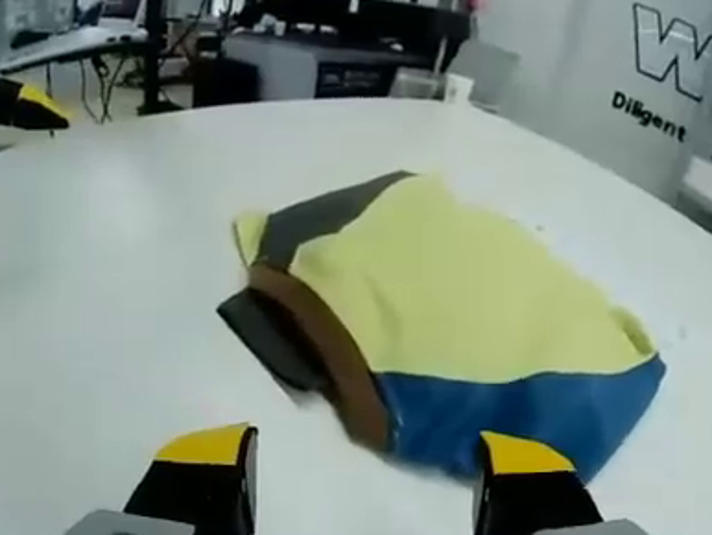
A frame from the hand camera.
Out of the spot at (x=554, y=13) and the spot at (x=253, y=35), the one further from the camera is the spot at (x=253, y=35).
Out of the spot at (x=668, y=100) and the spot at (x=379, y=379), the one further from the camera is the spot at (x=668, y=100).
Out of the spot at (x=635, y=128) and the spot at (x=432, y=54), the one further from the camera is the spot at (x=432, y=54).
